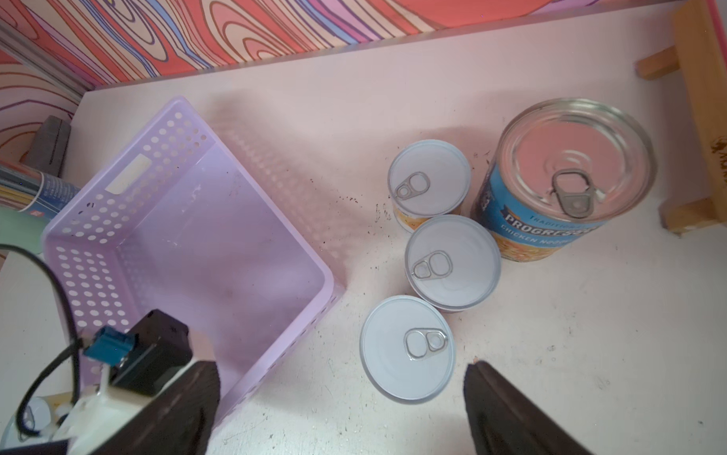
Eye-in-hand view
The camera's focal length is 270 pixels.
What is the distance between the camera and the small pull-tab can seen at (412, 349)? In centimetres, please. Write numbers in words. Twenty-two centimetres.
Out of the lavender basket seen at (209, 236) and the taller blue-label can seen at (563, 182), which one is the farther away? The lavender basket.
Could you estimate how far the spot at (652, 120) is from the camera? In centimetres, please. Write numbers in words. Twenty-nine centimetres.
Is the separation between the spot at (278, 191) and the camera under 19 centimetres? No.
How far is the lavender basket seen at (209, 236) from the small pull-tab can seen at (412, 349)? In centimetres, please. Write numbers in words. Thirty-one centimetres.
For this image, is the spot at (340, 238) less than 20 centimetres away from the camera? No.
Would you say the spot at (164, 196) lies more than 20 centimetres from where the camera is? Yes.
